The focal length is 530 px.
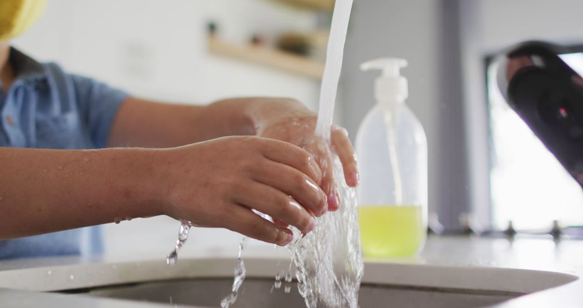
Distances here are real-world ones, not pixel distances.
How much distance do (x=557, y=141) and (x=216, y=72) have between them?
8.16 feet

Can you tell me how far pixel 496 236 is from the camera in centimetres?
114

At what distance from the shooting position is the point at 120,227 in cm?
187

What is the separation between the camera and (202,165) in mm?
412

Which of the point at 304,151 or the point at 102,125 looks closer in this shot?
the point at 304,151

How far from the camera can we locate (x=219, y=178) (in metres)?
0.41

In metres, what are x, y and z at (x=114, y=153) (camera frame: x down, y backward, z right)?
(0.00, -0.44, -0.15)

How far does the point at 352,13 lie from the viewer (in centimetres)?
367

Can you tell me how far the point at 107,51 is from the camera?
78.1 inches

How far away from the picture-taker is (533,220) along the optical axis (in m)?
2.98

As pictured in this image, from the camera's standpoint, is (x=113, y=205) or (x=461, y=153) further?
(x=461, y=153)

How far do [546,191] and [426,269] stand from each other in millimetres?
2658

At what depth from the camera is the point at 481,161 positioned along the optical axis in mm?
3155

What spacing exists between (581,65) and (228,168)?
295 cm

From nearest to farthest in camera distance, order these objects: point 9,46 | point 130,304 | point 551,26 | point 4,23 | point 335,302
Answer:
point 130,304 → point 335,302 → point 4,23 → point 9,46 → point 551,26

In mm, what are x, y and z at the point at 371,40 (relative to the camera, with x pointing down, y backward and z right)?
(-774, -3641, 548)

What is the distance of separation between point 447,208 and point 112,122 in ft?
8.06

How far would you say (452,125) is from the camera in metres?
3.16

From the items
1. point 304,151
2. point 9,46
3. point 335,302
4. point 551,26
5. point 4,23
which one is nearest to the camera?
point 304,151

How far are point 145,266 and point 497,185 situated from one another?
2.87 meters

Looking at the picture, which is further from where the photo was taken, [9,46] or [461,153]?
[461,153]

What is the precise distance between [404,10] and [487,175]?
118 cm

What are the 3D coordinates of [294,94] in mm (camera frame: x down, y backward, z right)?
(-381, -3429, 18)
